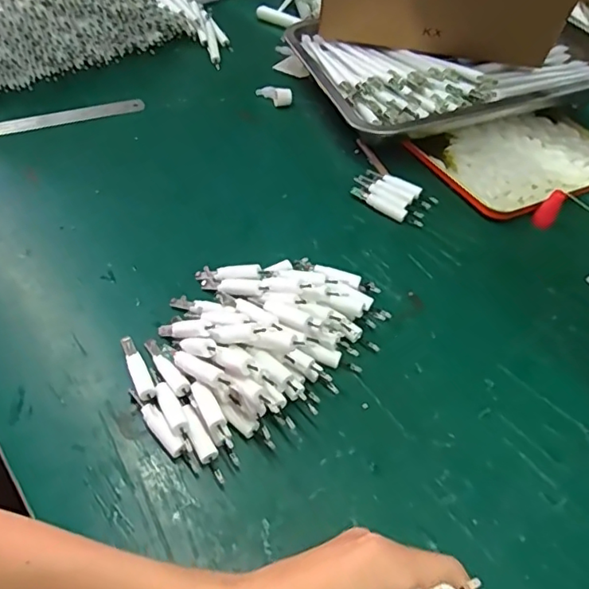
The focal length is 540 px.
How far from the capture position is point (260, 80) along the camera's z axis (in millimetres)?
693

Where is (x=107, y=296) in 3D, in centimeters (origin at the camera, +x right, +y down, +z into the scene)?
(-16.4, 0.2, 46.0)

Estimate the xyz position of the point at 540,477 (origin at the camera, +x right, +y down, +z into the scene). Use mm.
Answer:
(161, 119, 404)

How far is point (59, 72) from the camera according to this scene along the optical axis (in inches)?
26.81

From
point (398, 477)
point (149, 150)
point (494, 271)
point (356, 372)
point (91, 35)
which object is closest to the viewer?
point (398, 477)

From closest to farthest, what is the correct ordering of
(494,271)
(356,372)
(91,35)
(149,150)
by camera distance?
(356,372), (494,271), (149,150), (91,35)

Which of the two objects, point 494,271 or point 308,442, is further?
point 494,271

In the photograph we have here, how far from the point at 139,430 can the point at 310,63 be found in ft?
1.59

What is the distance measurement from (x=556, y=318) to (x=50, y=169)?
0.52 metres

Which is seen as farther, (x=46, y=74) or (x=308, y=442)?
(x=46, y=74)

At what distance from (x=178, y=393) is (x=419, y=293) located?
0.23m

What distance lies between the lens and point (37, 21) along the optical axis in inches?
24.12

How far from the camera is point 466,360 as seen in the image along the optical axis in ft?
1.51

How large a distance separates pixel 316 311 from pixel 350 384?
0.06 meters

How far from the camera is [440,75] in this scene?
2.071 feet

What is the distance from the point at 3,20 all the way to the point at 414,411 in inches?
24.72

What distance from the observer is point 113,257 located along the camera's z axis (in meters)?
0.48

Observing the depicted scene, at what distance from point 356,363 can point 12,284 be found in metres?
0.31

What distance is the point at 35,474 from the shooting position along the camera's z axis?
0.37m

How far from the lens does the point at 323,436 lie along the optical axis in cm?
40.1

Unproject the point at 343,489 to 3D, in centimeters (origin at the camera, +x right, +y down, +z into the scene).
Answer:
(3.0, 12.6, 38.3)

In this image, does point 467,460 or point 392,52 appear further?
point 392,52

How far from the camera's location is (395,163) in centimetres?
59.9
